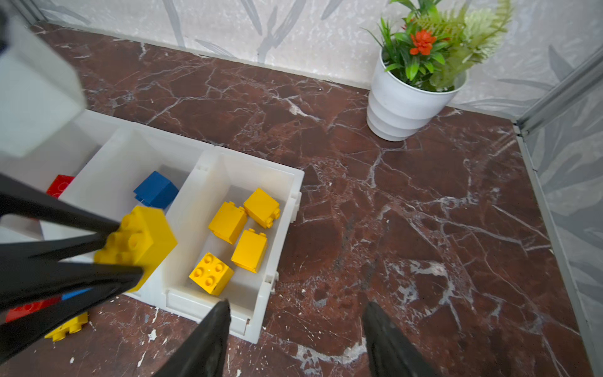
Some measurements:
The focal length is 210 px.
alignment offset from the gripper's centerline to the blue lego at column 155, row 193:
Left by 18 centimetres and down by 5 centimetres
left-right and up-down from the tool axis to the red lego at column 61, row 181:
Left by 33 centimetres and down by 4 centimetres
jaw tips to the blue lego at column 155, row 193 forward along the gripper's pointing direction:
20 centimetres
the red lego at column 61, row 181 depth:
30 centimetres
